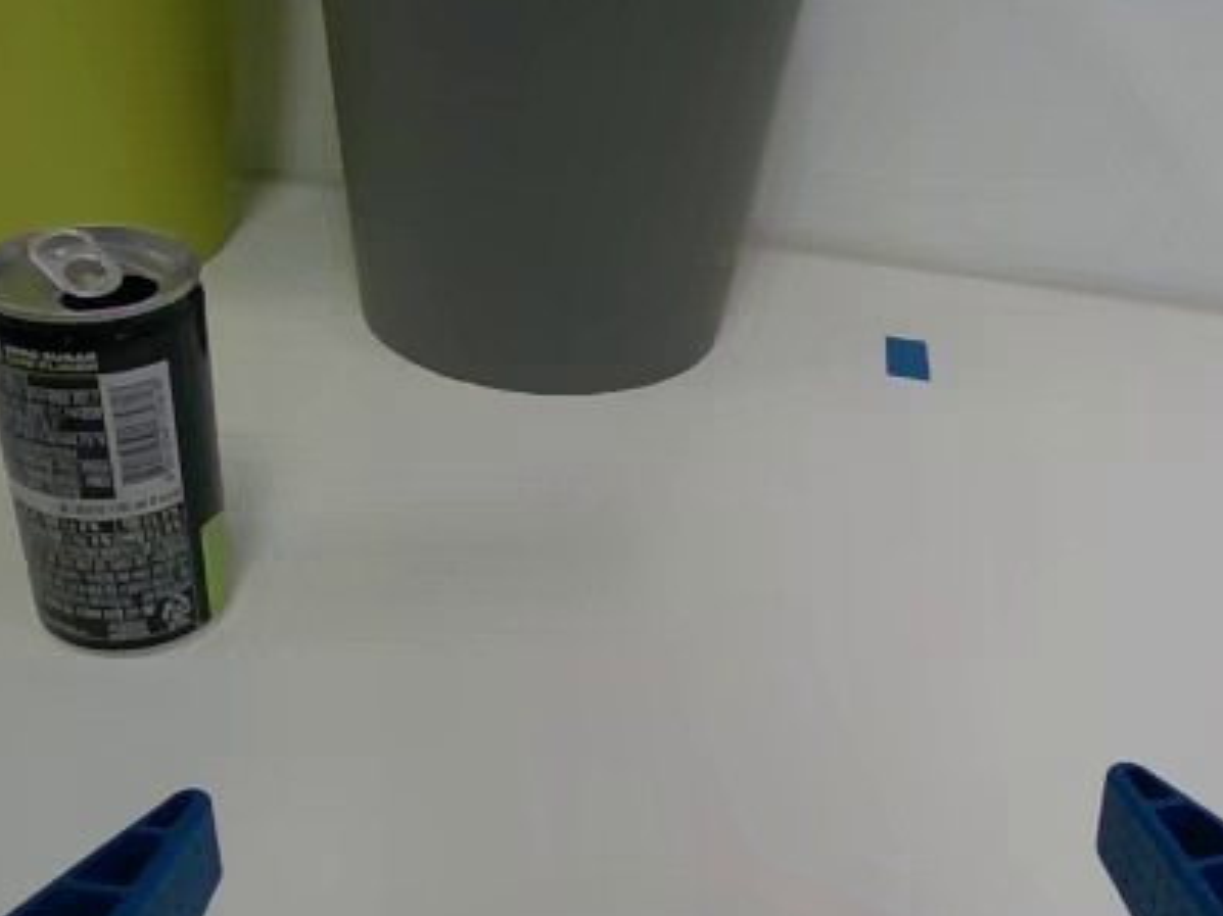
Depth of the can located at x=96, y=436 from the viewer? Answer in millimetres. 284 mm
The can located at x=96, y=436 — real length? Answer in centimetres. 11.0 cm
